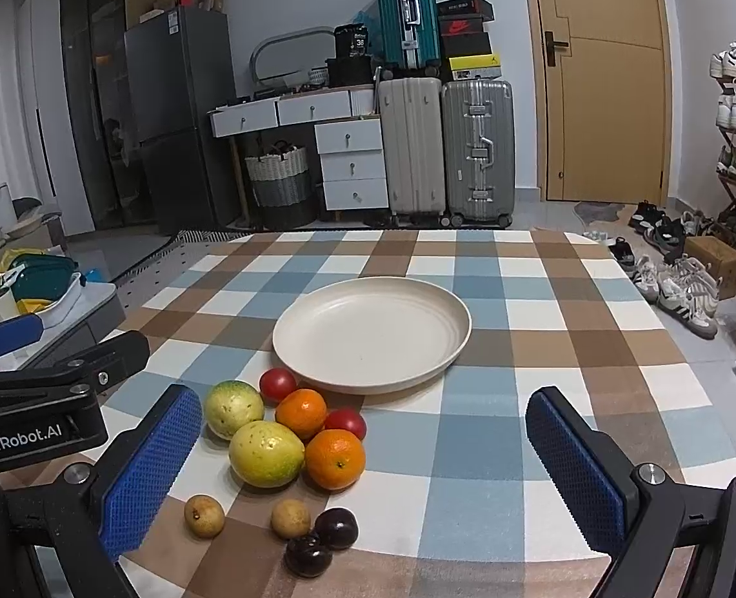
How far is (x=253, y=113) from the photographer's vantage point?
1891mm

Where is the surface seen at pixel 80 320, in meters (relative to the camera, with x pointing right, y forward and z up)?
(-0.640, 0.716, -0.057)

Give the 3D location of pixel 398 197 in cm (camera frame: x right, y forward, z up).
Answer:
(16.1, 199.4, 52.3)

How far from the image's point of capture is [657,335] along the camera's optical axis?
0.351 meters

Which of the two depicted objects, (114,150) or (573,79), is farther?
(114,150)

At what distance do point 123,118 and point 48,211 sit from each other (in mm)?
1081

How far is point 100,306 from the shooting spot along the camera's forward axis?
77.2 centimetres

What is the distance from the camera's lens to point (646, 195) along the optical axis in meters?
2.062

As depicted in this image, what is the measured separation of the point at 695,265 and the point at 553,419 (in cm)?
153.2

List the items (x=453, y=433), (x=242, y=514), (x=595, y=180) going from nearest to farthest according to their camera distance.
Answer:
(x=242, y=514)
(x=453, y=433)
(x=595, y=180)

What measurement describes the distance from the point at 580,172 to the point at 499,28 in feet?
3.316

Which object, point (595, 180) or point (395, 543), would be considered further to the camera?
point (595, 180)

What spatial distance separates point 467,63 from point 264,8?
4.618ft

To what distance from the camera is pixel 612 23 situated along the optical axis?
1586mm

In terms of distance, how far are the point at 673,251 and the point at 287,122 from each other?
197.7cm

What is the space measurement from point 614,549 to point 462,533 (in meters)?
0.183

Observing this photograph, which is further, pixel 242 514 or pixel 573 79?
pixel 573 79

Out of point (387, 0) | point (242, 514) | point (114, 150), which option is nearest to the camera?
point (242, 514)

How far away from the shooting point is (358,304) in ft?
1.528

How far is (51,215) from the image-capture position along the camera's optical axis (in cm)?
141.6

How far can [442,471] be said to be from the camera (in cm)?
26.0

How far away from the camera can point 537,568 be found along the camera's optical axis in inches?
7.08

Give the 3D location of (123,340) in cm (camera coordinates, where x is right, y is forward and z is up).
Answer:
(-10.8, 15.1, -1.9)
